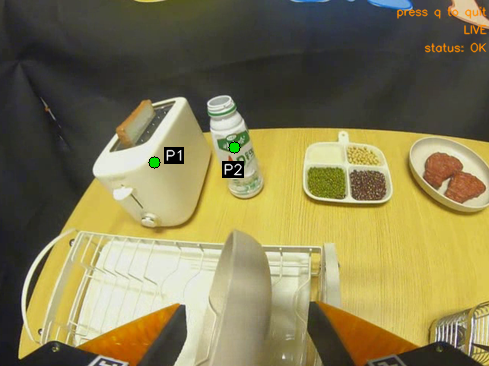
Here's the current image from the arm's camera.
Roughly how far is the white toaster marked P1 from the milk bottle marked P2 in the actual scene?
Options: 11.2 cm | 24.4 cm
11.2 cm
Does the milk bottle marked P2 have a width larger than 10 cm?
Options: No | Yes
No
